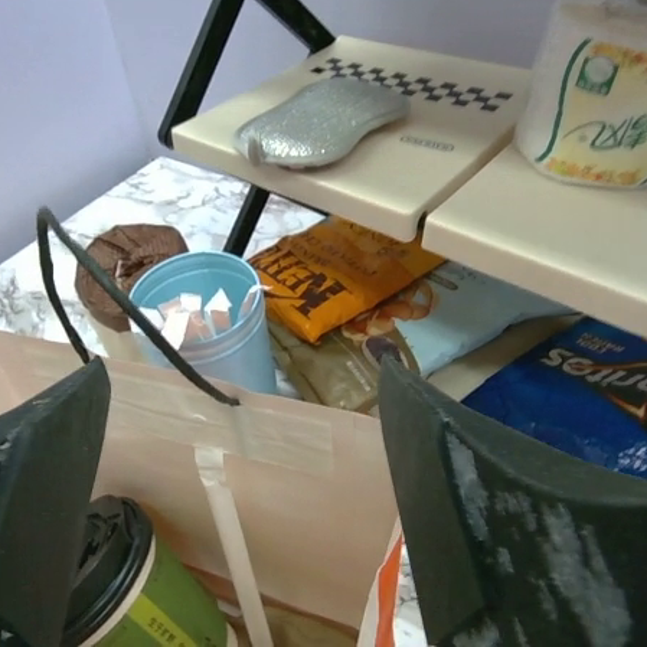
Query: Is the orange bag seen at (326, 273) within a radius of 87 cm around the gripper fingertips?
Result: yes
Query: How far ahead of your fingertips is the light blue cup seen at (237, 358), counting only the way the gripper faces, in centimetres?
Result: approx. 16.1 cm
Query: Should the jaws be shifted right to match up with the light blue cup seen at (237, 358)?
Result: no
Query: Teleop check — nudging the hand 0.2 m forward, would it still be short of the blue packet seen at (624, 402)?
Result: no
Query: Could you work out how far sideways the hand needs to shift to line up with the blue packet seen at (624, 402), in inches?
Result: right: 10.3 in
